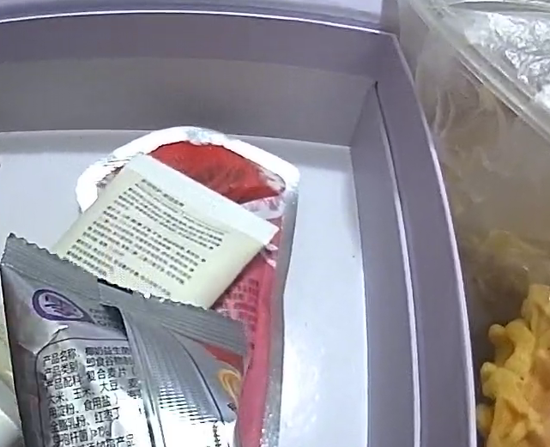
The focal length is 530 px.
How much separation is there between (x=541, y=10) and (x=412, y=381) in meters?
0.101

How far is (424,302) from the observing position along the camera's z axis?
12.6 cm

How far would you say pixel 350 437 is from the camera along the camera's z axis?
0.140m

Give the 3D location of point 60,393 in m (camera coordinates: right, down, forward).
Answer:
(-0.037, 0.029, 0.082)

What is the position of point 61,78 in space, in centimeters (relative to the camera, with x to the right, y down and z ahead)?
(-7.0, -5.3, 16.8)

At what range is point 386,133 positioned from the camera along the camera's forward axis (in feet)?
0.534

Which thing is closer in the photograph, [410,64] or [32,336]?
[32,336]

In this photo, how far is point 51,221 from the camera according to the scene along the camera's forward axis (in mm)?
166

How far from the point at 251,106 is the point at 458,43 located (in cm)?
8.4

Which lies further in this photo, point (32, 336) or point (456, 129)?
point (456, 129)

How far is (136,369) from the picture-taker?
8.7 cm

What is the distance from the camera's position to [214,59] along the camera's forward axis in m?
0.167

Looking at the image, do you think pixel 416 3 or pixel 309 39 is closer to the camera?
pixel 416 3

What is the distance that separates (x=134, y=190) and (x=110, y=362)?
3.13 inches

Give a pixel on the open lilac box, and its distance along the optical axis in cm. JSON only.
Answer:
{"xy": [424, 210], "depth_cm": 13.3}

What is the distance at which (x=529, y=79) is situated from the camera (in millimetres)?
108

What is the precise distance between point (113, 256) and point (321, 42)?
0.092 metres

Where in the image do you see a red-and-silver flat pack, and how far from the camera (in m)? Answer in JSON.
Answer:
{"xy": [251, 194], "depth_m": 0.173}

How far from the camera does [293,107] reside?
0.184m
